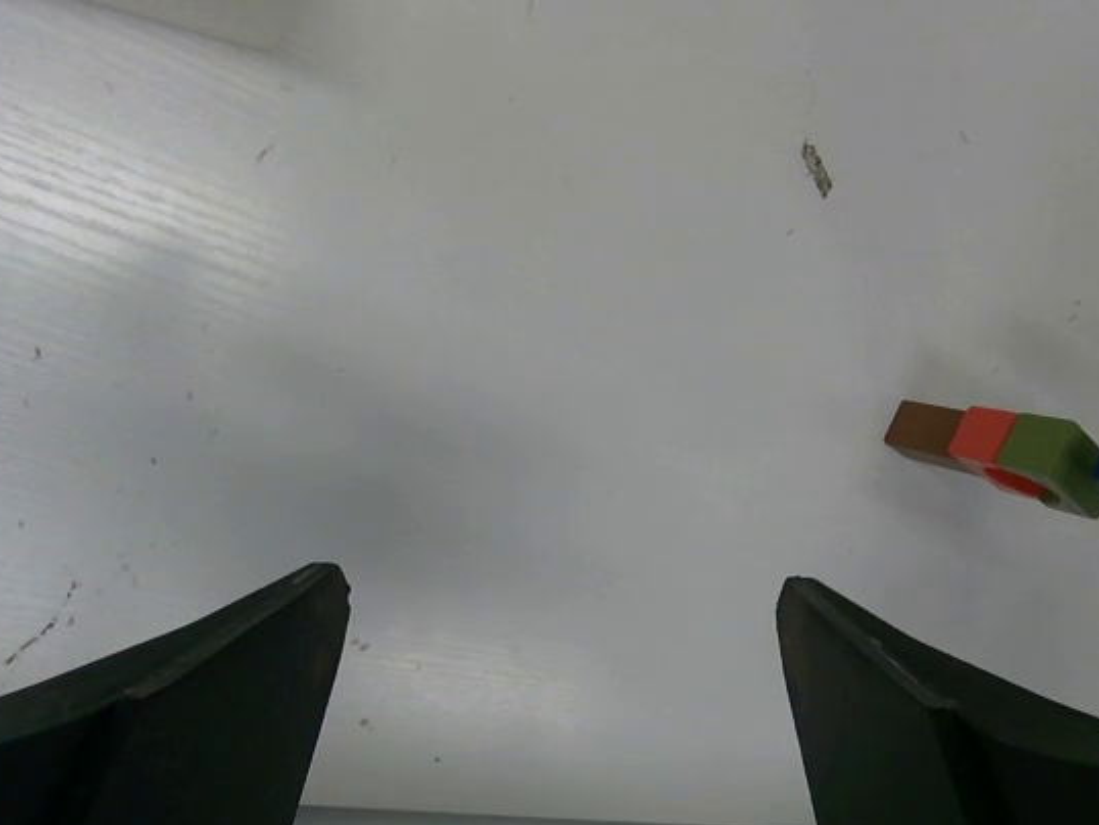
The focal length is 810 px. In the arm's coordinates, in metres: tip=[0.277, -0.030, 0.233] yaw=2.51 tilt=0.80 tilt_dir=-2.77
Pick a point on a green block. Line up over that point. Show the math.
Green block: at (1050, 450)
Going straight down, the gripper lands at: (325, 428)
Gap right in the picture ≈ 0.324 m
Gap up in the picture ≈ -0.018 m
Picture right, in the arm's axes = (cos(yaw), sin(yaw)) = (cos(2.51), sin(2.51)) = (-0.807, 0.590)
Picture up, in the arm's axes = (-sin(yaw), cos(yaw)) = (-0.590, -0.807)
Move = gap right × picture right + gap up × picture up = 0.324 × (-0.807, 0.590) + (-0.018) × (-0.590, -0.807) = (-0.251, 0.206) m
New position = tip + move = (0.277, -0.030) + (-0.251, 0.206) = (0.026, 0.176) m
Length of the move = √((-0.251)² + 0.206²) = 0.325 m
Lined up to begin with (within 0.02 m)? 0.325 ≥ 0.02, so no
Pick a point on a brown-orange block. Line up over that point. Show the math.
Brown-orange block: at (983, 433)
Going straight down, the gripper lands at: (325, 428)
Gap right in the picture ≈ 0.325 m
Gap up in the picture ≈ -0.015 m
Picture right, in the arm's axes = (cos(yaw), sin(yaw)) = (cos(2.51), sin(2.51)) = (-0.807, 0.590)
Picture up, in the arm's axes = (-sin(yaw), cos(yaw)) = (-0.590, -0.807)
Move = gap right × picture right + gap up × picture up = 0.325 × (-0.807, 0.590) + (-0.015) × (-0.590, -0.807) = (-0.253, 0.204) m
New position = tip + move = (0.277, -0.030) + (-0.253, 0.204) = (0.024, 0.174) m
Length of the move = √((-0.253)² + 0.204²) = 0.325 m
Lined up to begin with (within 0.02 m)? 0.325 ≥ 0.02, so no
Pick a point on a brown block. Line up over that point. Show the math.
Brown block: at (920, 433)
Going straight down, the gripper lands at: (325, 428)
Gap right in the picture ≈ 0.335 m
Gap up in the picture ≈ -0.023 m
Picture right, in the arm's axes = (cos(yaw), sin(yaw)) = (cos(2.51), sin(2.51)) = (-0.807, 0.590)
Picture up, in the arm's axes = (-sin(yaw), cos(yaw)) = (-0.590, -0.807)
Move = gap right × picture right + gap up × picture up = 0.335 × (-0.807, 0.590) + (-0.023) × (-0.590, -0.807) = (-0.257, 0.216) m
New position = tip + move = (0.277, -0.030) + (-0.257, 0.216) = (0.020, 0.186) m
Length of the move = √((-0.257)² + 0.216²) = 0.336 m
Lined up to begin with (within 0.02 m)? 0.336 ≥ 0.02, so no
